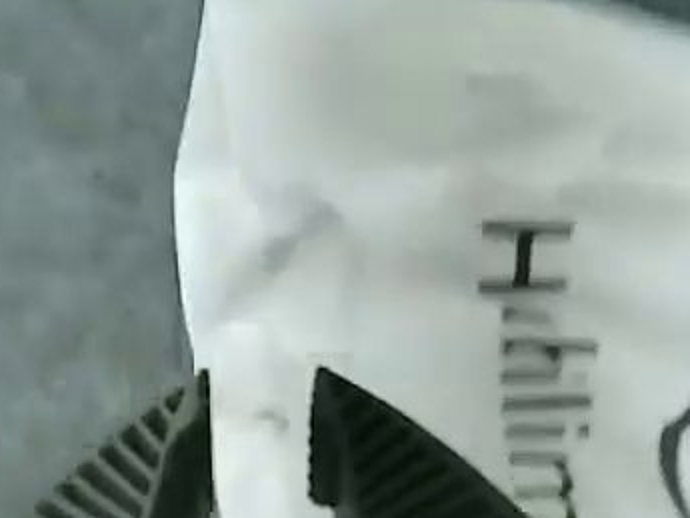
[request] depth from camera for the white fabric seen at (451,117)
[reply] About 7.0 in.
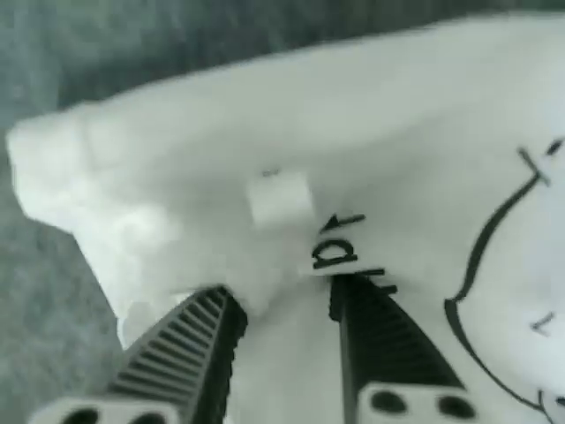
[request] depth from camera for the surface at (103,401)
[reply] About 3.4 in.
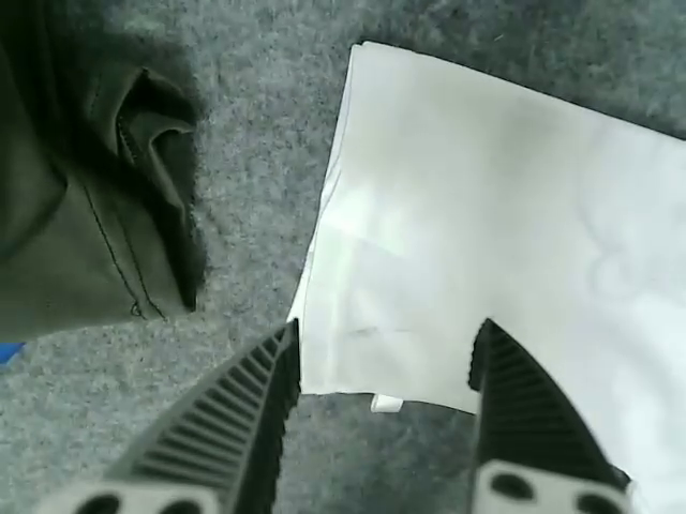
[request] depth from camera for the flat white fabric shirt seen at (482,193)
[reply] About 6.9 in.
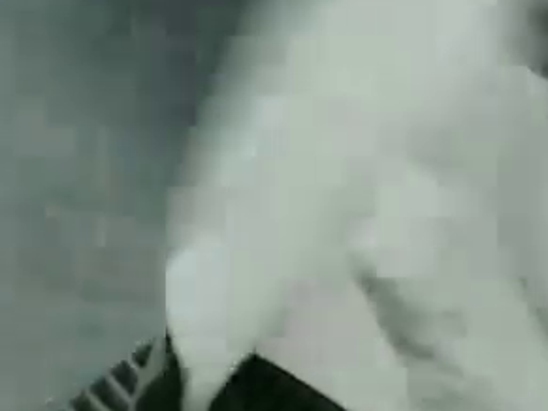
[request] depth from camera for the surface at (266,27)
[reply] About 6.4 in.
